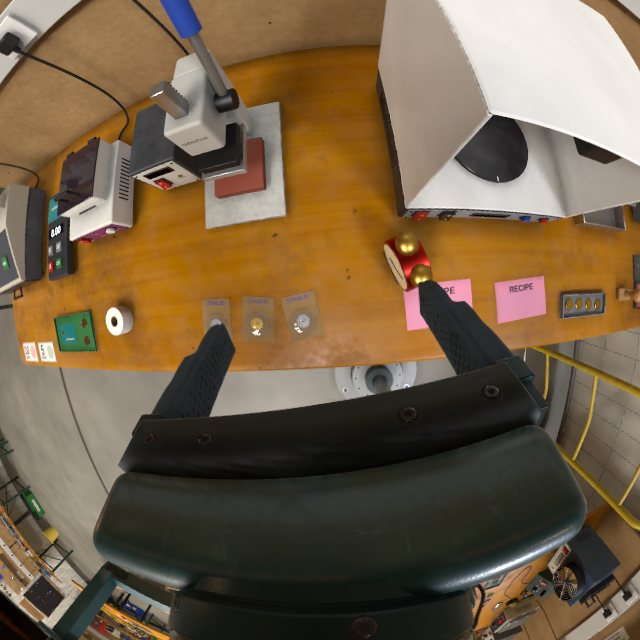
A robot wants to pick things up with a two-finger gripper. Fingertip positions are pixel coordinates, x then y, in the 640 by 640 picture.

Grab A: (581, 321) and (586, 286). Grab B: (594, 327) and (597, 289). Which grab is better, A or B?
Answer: A

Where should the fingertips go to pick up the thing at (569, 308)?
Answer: [[582, 320], [583, 288]]

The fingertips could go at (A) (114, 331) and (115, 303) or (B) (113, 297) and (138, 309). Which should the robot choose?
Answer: A

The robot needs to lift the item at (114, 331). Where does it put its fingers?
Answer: [[119, 302], [125, 337]]

